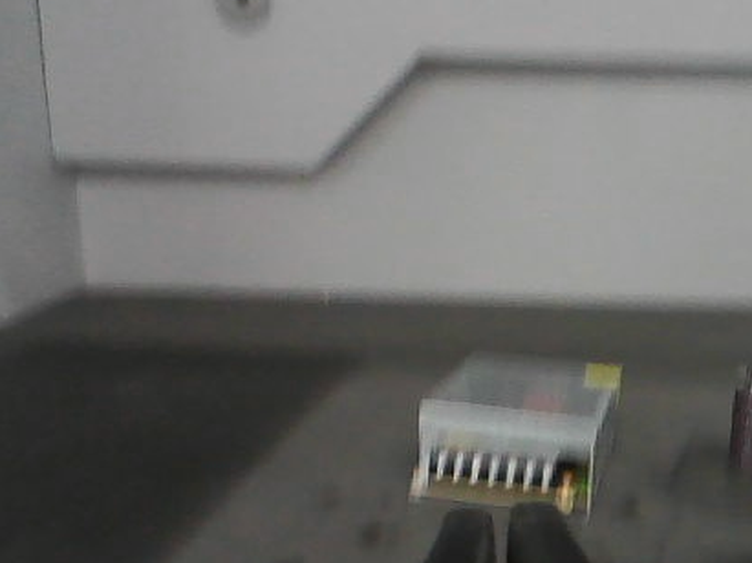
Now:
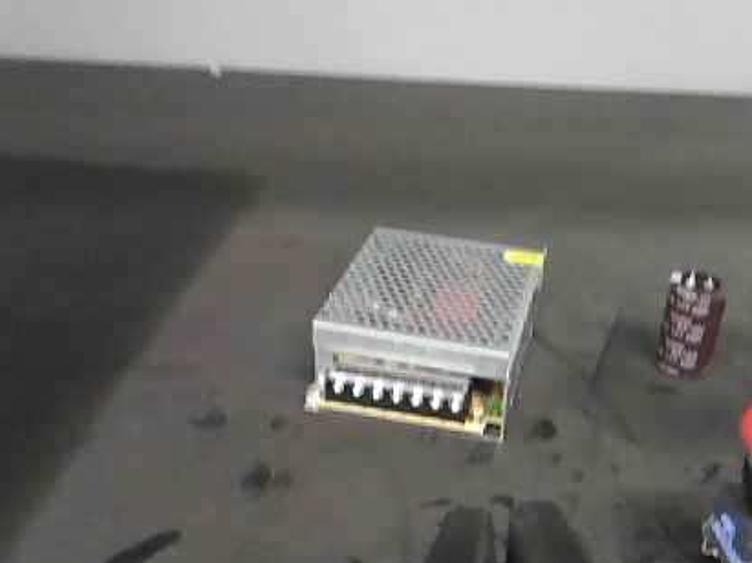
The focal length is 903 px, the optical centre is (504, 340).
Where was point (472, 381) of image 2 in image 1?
[560, 464]
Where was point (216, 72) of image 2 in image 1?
[326, 301]
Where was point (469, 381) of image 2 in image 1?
[557, 462]
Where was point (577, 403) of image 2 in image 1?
[658, 493]
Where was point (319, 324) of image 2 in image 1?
[425, 415]
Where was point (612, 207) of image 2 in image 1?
[679, 372]
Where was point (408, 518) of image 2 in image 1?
out of view
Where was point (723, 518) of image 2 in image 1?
out of view
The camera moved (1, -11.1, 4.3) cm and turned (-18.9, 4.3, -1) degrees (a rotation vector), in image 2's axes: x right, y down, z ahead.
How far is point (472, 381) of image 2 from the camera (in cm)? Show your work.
In image 1: (560, 464)
Lens distortion: small
With the camera's turn undone = (560, 464) rotated by (18.9, -4.3, 1) degrees = (492, 163)
Disparity in y = 163 - 381 = -218 px
Pixels from centre = 163 - 340 = -177 px
Depth = (focal length × move down - pixels from centre × move ahead) / disparity = (903 × (-11.1) - (-177) × 4.3) / (-218) = (-10023.3 - (-761.1)) / (-218) = -9262.2 / (-218) = 42.5 cm
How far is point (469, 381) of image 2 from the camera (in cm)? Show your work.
In image 1: (557, 462)
Lens distortion: small
With the camera's turn undone = (557, 462) rotated by (18.9, -4.3, 1) degrees = (489, 161)
Disparity in y = 161 - 381 = -220 px
Pixels from centre = 161 - 340 = -179 px
Depth = (focal length × move down - pixels from centre × move ahead) / disparity = (903 × (-11.1) - (-179) × 4.3) / (-220) = (-10023.3 - (-769.7)) / (-220) = -9253.6 / (-220) = 42.1 cm
